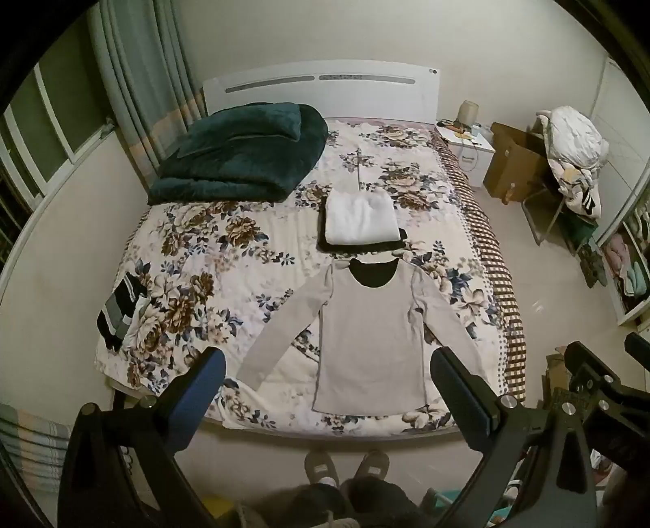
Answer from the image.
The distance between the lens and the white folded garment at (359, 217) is 83.7 cm.
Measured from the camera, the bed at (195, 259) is 84.9 cm away.
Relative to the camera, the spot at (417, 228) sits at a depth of 89.6 cm.
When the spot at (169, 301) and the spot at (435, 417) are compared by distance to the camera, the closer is the spot at (435, 417).
